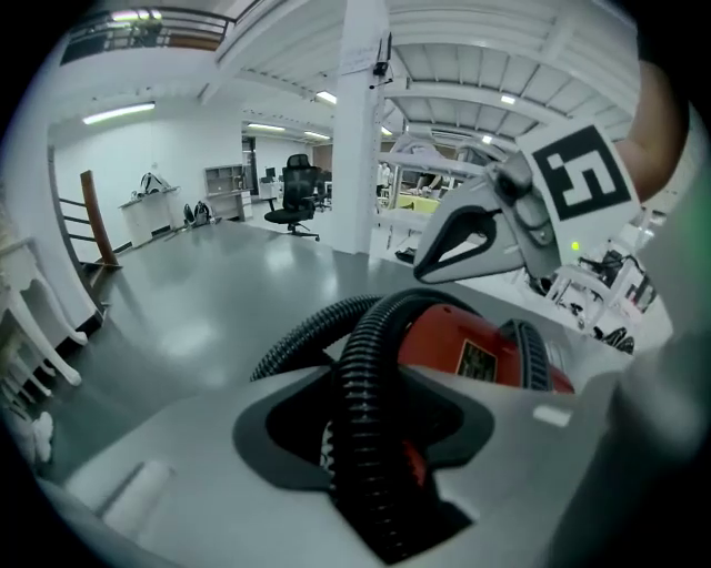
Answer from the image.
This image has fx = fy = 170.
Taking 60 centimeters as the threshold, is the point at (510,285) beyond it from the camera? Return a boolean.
True

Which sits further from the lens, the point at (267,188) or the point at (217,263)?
The point at (267,188) is deeper.

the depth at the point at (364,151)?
The depth is 90.6 centimeters.

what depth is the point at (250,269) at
Depth: 106.1 centimeters.

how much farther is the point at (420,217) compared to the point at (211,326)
Around 60.9 centimeters deeper.

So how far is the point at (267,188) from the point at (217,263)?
About 636.0 centimeters, straight-line.

